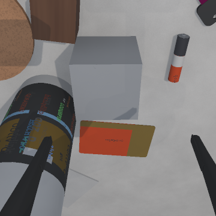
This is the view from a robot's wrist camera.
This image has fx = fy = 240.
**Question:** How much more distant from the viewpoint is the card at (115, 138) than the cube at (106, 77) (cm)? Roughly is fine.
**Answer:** 11 centimeters

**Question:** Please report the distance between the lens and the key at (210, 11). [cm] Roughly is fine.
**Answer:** 19 centimeters

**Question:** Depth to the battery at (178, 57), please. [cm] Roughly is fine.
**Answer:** 21 centimeters

